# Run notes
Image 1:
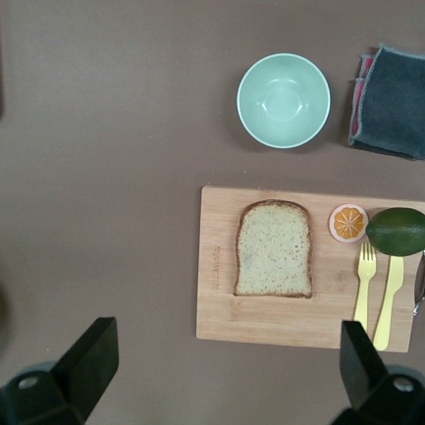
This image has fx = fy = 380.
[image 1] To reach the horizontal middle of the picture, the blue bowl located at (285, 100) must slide left.
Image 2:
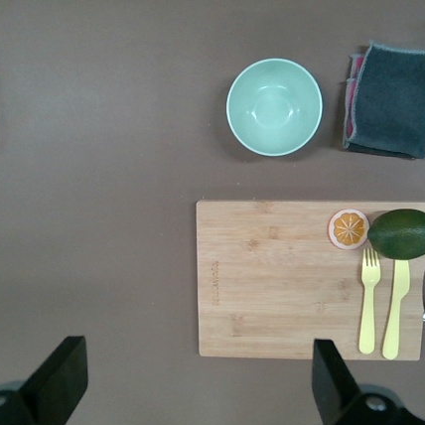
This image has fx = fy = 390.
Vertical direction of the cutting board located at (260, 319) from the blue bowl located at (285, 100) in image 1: down
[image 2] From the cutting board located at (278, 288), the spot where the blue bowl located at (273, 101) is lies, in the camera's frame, 0.012 meters to the left, 0.264 meters up and 0.038 meters back.
